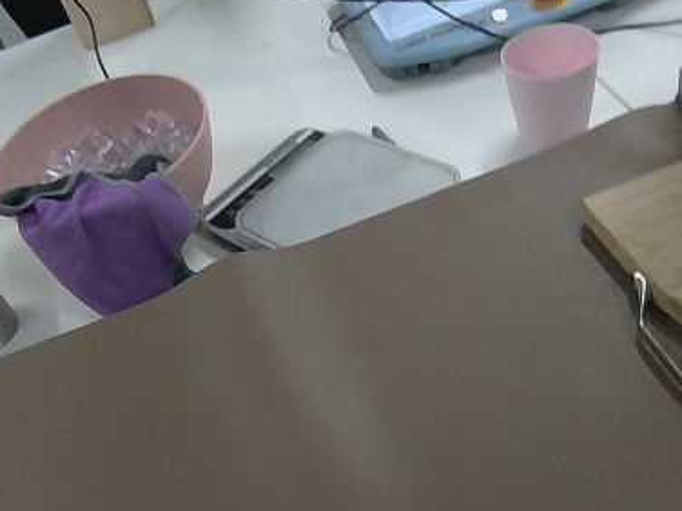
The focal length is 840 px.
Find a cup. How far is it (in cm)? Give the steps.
Position in the image: (552, 58)
Edge pixels: (509, 95), (595, 73)
Apparent span = √((595 − 509)² + (95 − 73)²) = 89 px
True span ≈ 6.6 cm
Depth = focal length × true span ÷ apparent span = 840 × 6.6 ÷ 89 = 62.3 cm
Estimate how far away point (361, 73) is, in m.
0.863
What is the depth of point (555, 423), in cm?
42.0
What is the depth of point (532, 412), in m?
0.429
